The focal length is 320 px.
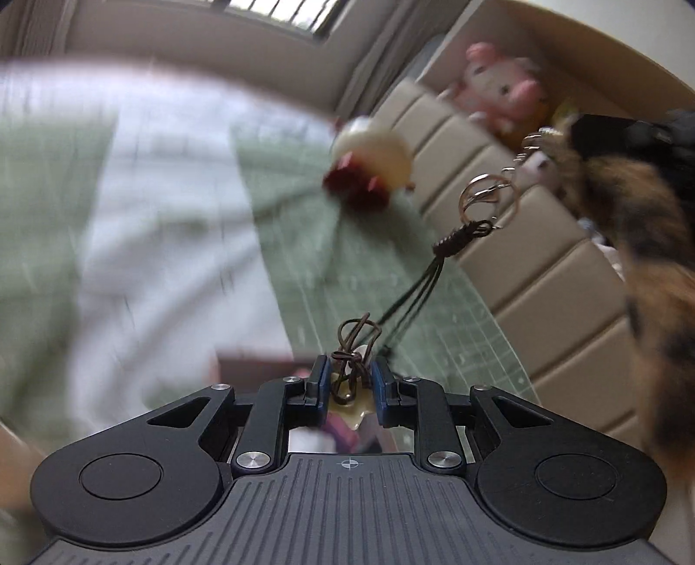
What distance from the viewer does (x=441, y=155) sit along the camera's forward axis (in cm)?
89.5

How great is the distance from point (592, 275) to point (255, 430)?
0.720m

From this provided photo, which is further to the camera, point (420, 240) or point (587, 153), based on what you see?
point (420, 240)

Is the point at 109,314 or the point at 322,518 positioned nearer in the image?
the point at 322,518

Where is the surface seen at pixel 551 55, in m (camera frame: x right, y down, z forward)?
(0.895, -1.030, 0.943)

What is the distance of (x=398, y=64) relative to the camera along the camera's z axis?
157.6cm

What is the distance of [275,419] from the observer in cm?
7.6

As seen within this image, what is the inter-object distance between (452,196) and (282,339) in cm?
65.1

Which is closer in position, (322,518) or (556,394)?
(322,518)

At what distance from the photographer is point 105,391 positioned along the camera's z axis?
10.31 inches

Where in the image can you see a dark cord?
(417,286)

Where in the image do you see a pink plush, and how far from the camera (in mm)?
(500, 91), 964 mm

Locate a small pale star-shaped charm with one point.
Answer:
(348,402)

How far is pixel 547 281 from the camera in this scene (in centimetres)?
62.5

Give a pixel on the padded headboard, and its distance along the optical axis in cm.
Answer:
(513,243), 69.9 cm

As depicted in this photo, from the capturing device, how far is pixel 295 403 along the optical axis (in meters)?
0.094

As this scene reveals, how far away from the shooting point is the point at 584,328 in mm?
554

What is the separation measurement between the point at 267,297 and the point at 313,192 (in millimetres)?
360

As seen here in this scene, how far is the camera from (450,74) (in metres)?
1.071

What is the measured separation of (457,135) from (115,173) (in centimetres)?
88.5

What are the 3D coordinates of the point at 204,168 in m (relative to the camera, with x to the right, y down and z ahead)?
(-0.298, -0.249, 0.594)
